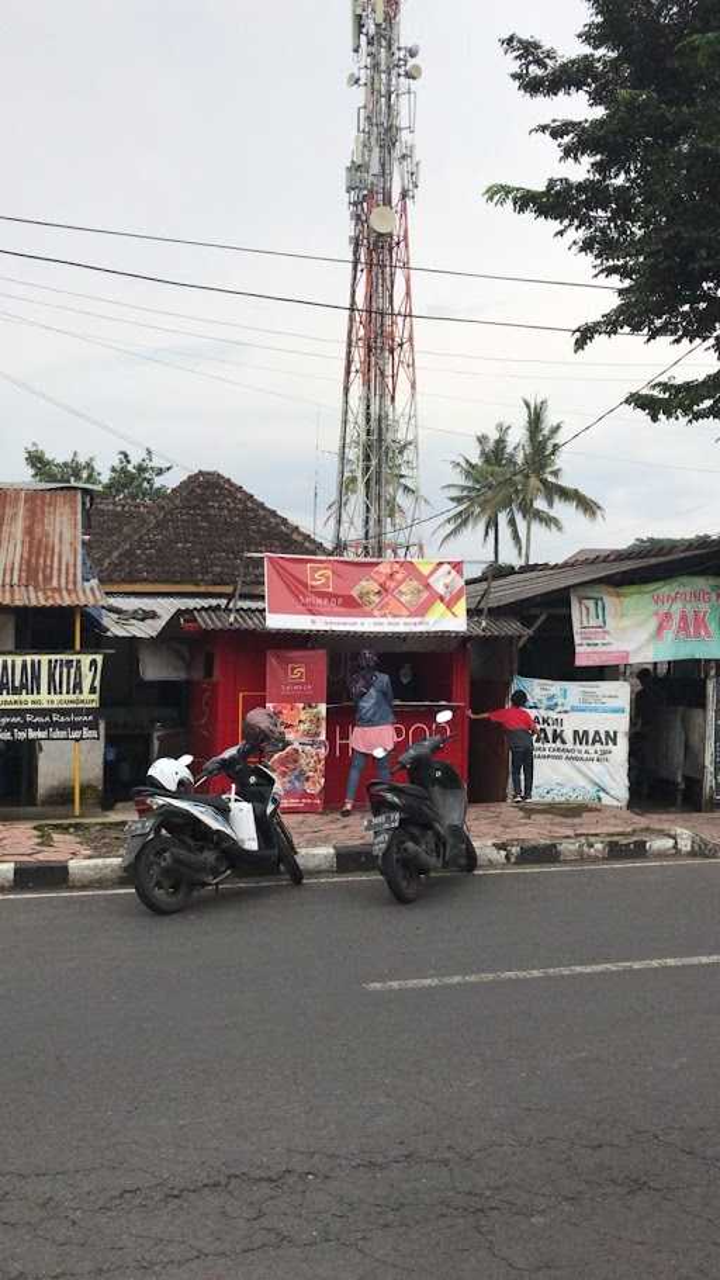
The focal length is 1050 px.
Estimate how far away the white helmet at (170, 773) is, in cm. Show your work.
Opposite edges: (146, 776), (194, 777)
True span ≈ 34.2 cm
Apparent span = √((194 − 146)² + (777 − 776)²) = 48 px
Depth = focal length × true span ÷ apparent span = 1050 × 34.2 ÷ 48 = 748.1 cm
